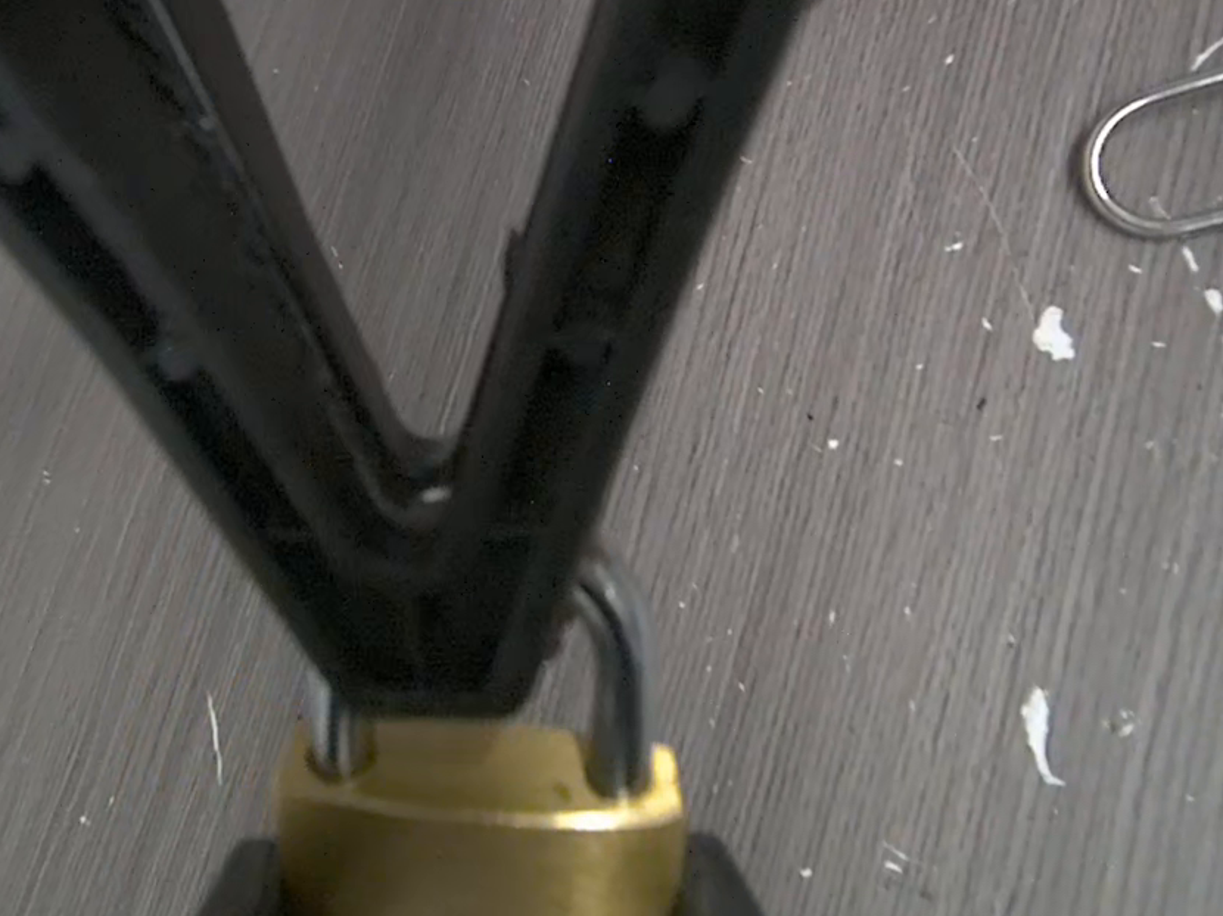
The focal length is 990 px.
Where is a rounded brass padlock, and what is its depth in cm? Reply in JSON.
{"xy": [489, 871], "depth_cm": 8.4}
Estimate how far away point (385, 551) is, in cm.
7.1
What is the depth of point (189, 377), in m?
0.065
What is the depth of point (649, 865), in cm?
8.3
